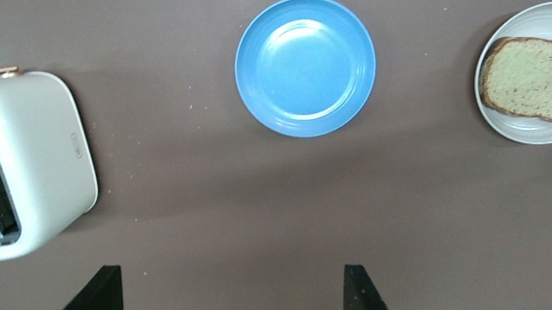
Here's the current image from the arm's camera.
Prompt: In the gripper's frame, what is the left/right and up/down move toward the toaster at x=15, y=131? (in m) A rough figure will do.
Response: Left: 0.28 m, up: 0.04 m

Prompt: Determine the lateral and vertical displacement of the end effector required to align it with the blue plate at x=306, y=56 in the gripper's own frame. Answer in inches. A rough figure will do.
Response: Right: 3 in, up: 5 in

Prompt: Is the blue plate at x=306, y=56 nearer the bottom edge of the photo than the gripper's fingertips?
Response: No

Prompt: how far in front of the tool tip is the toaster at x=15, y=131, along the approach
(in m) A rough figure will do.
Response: Roughly 0.28 m

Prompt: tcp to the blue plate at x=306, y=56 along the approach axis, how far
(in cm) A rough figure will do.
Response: Roughly 39 cm

